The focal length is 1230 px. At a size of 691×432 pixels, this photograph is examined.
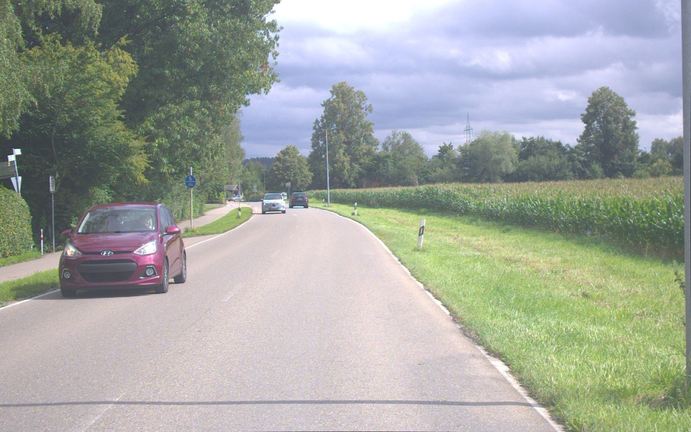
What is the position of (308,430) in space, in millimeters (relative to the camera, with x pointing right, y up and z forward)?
(-226, -1408, 7993)

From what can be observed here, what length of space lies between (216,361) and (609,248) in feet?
78.6

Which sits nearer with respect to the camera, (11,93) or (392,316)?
(392,316)

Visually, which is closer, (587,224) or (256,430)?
(256,430)

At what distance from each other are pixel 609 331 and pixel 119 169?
124ft

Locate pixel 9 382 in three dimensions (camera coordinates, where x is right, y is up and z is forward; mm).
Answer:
(-2810, -1424, 10379)

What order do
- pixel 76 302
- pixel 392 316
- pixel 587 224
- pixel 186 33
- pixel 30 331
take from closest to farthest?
1. pixel 30 331
2. pixel 392 316
3. pixel 76 302
4. pixel 587 224
5. pixel 186 33

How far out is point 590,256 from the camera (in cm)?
3093

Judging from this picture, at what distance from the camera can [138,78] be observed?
49.6 meters

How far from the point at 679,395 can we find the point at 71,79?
33.1 meters

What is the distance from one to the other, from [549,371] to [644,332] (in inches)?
175

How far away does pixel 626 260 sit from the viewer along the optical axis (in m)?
28.1

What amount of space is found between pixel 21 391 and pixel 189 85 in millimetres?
55139

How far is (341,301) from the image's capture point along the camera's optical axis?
17.7 m

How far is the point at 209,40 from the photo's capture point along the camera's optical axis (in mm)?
57678

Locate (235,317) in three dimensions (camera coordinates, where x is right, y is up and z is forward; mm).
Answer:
(-1354, -1322, 15501)

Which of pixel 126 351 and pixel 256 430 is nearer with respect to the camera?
pixel 256 430

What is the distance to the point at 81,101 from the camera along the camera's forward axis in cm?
4716

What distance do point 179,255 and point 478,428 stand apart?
1260cm

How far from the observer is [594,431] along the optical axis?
7.71m

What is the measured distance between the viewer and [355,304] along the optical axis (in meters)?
17.3

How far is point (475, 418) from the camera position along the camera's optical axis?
849 centimetres

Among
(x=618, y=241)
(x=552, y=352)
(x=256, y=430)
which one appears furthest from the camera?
(x=618, y=241)
